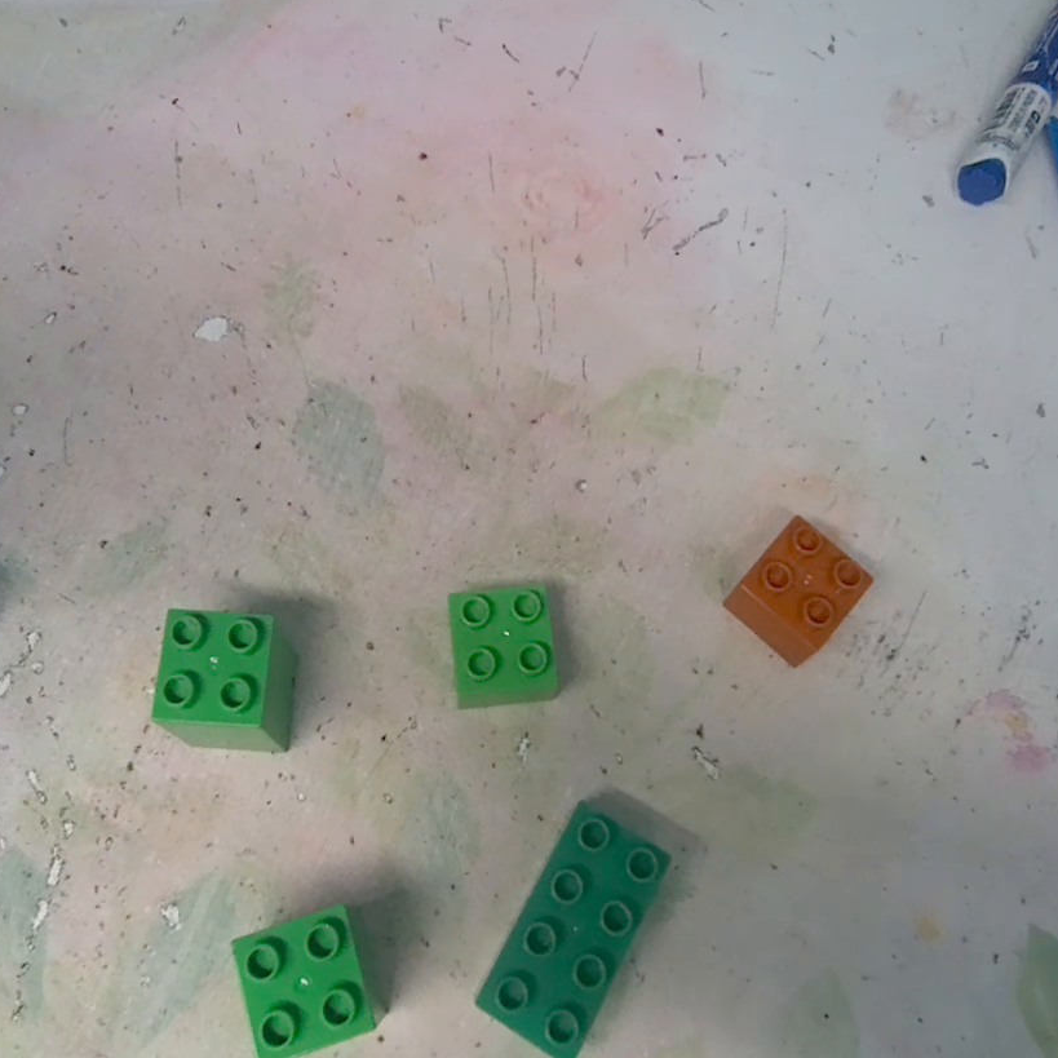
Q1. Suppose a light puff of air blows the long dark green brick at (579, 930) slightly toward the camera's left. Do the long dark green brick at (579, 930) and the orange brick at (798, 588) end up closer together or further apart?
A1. further apart

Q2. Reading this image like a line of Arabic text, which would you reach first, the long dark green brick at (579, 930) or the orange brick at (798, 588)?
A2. the orange brick

